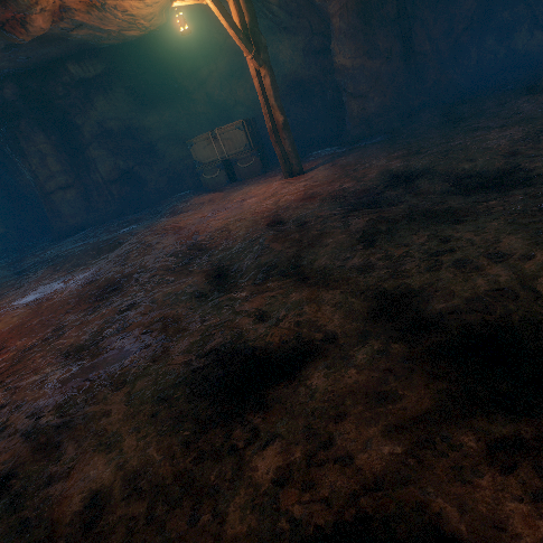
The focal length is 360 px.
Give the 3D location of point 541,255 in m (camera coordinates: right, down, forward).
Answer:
(2.01, -0.11, 2.51)

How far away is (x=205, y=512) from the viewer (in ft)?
5.58

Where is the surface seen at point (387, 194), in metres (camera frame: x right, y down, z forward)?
(1.89, -1.22, 5.73)

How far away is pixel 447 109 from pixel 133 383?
10989 mm

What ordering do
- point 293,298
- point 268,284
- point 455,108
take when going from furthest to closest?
point 455,108 > point 268,284 > point 293,298

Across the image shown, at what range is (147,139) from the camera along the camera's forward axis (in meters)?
16.6

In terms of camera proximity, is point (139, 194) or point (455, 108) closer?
point (455, 108)

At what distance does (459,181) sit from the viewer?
5.00 meters

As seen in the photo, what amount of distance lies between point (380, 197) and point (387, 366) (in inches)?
163

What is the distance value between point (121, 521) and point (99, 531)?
0.12 m

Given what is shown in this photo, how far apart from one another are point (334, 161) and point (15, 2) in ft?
23.1

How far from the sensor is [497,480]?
1.28m

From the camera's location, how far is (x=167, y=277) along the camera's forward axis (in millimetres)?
5475

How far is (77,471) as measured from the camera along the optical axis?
226cm

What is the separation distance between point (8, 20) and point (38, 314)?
21.2 feet

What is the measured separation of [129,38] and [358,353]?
38.9 feet

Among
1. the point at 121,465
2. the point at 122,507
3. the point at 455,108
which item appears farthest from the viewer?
the point at 455,108

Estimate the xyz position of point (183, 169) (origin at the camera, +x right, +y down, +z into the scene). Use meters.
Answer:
(-3.52, -4.09, 15.60)

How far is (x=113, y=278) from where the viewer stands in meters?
6.33

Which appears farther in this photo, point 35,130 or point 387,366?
point 35,130

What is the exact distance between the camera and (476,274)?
263 centimetres

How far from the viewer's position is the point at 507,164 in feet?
15.8

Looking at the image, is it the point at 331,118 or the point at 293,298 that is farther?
the point at 331,118
